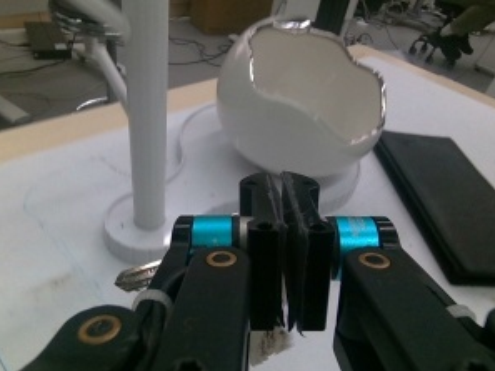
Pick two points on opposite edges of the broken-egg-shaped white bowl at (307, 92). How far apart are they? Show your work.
Real size ≈ 12.5 cm
Opposite edges: (226, 59), (374, 145)
Apparent size = √((374 − 226)² + (145 − 59)²) = 171 px
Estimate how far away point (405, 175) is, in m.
0.327
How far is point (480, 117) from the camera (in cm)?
51.1
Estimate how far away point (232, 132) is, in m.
0.268
